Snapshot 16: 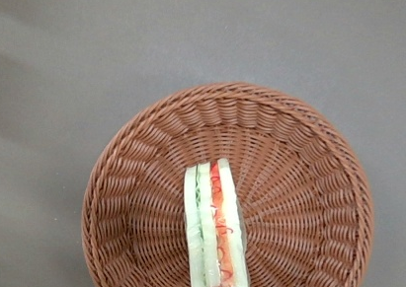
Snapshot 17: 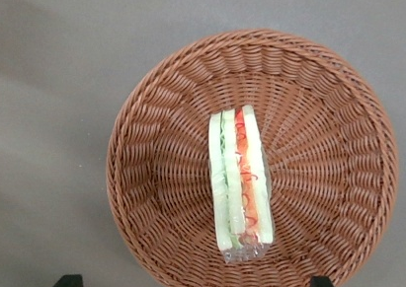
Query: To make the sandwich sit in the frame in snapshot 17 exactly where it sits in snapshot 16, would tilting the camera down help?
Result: no
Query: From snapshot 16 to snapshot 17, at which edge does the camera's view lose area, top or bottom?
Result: top
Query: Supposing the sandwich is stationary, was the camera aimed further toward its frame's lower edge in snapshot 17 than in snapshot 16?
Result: yes
